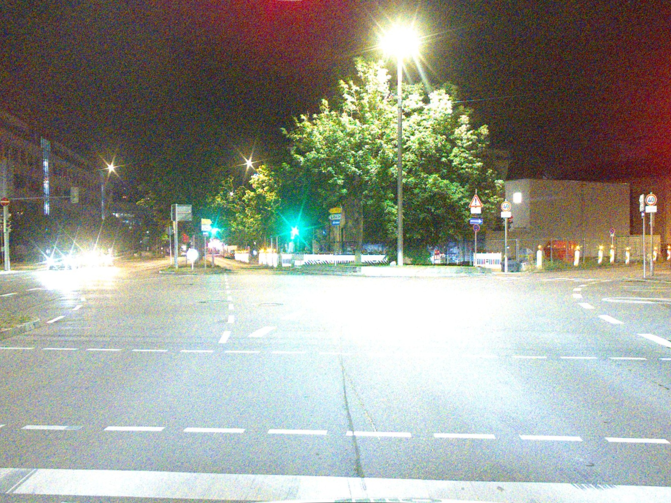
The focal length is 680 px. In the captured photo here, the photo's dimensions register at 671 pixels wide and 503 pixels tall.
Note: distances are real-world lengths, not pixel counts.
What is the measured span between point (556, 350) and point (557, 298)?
9.40 meters

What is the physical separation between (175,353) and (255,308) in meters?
7.23

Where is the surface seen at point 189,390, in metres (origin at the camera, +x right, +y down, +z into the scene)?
(-1.58, 1.43, 7.39)

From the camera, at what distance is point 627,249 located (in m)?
67.4

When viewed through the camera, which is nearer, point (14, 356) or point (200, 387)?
point (200, 387)

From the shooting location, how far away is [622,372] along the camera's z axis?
331 inches

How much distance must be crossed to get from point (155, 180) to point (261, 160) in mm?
10753

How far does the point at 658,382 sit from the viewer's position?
783 centimetres

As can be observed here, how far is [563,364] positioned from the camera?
898 centimetres

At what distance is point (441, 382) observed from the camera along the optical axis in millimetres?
7827

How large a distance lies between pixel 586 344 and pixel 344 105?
31925 millimetres

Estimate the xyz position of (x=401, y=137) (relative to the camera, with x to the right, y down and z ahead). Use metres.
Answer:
(3.70, -6.11, 37.89)

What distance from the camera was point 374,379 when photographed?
7870mm

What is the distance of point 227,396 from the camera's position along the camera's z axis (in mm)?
7033

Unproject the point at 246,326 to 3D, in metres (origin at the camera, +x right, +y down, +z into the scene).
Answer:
(-1.73, 1.40, 13.29)

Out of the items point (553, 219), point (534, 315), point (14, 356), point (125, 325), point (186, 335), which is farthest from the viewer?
point (553, 219)

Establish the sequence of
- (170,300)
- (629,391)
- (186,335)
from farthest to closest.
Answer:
(170,300) → (186,335) → (629,391)

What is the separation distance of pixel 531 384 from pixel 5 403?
5527mm

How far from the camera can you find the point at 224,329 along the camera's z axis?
12.8 metres

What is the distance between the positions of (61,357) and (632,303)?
1383cm

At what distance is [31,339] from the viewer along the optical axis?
1150 cm

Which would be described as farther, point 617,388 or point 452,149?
point 452,149

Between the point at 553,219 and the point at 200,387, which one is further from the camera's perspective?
the point at 553,219
